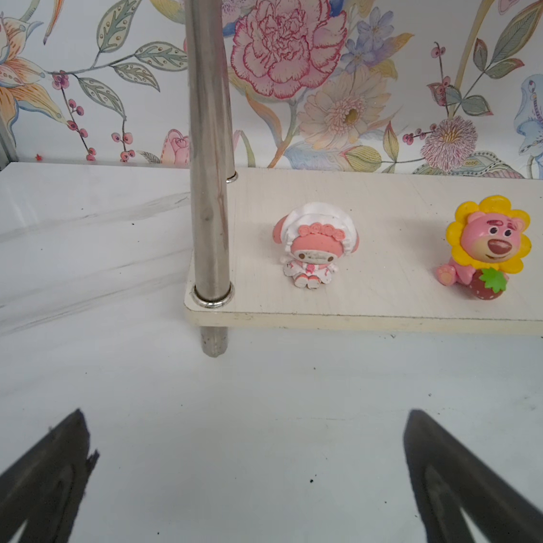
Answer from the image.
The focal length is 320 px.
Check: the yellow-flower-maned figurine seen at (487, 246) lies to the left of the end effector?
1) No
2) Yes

1

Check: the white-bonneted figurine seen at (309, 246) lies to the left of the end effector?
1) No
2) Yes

1

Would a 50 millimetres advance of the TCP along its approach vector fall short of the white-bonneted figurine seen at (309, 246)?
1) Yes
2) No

1

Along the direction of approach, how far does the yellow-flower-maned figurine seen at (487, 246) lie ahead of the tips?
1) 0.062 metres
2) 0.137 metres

2

